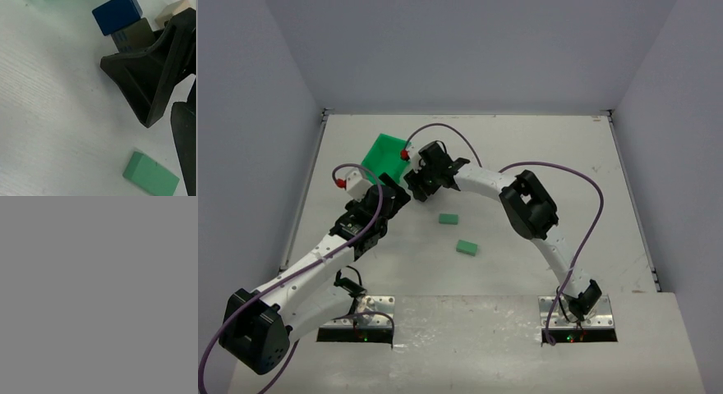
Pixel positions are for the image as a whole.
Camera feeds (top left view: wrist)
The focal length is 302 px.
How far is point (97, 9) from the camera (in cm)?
29.9
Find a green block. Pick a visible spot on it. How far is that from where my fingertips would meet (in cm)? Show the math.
Where the fingertips would meet: pixel (77, 123), depth ≈ 14.8 cm
Green block: pixel (151, 176), depth ≈ 30.5 cm
Forward = object depth - fingertip depth = 30.5 - 14.8 = 15.7 cm
Right of the fingertips ≈ 6.6 cm
Down from the fingertips ≈ 8.0 cm
Distance = sqrt(forward^2 + right^2 + down^2) = sqrt(15.7^2 + 6.6^2 + 8.0^2) = 18.8 cm
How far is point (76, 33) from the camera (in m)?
0.291
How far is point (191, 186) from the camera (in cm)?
12.1
